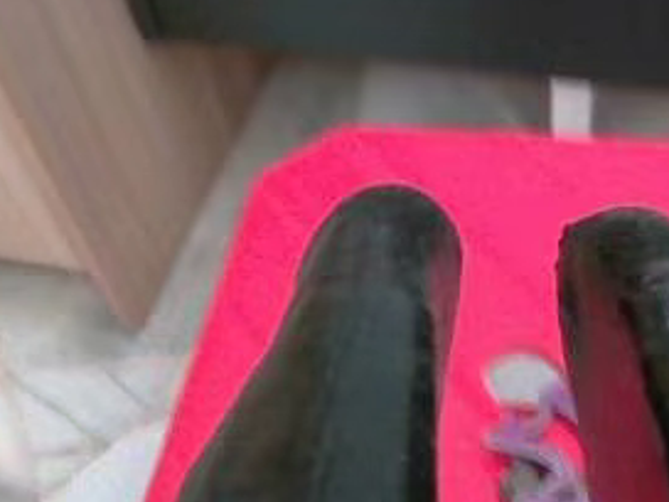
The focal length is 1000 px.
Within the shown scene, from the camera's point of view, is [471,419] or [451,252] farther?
[471,419]

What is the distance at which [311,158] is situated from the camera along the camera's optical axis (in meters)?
0.47

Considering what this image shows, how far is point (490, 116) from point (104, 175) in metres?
0.43

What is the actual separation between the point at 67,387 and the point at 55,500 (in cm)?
11.0

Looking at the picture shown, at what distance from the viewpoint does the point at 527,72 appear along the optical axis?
79.4 centimetres

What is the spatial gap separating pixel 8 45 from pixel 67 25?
0.07m

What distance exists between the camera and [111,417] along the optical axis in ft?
3.02

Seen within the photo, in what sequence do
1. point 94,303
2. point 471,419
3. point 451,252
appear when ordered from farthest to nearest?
1. point 94,303
2. point 471,419
3. point 451,252

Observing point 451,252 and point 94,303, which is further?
point 94,303

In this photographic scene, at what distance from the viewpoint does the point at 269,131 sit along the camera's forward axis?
1115 millimetres

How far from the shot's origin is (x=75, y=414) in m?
0.93

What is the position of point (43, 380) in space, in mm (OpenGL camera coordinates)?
(-265, -118, -958)

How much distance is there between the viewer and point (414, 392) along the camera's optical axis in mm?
67

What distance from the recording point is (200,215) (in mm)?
1038

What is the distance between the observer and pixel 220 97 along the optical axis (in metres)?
1.04

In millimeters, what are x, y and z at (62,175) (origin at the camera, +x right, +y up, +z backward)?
(-213, 60, -817)

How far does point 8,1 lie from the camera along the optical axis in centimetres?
72.1

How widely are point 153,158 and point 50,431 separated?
10.20 inches

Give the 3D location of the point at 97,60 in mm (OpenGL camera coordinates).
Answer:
(-191, 155, -832)

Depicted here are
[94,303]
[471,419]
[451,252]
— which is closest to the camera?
[451,252]

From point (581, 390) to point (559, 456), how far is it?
0.865 ft

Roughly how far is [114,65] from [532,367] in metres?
0.58
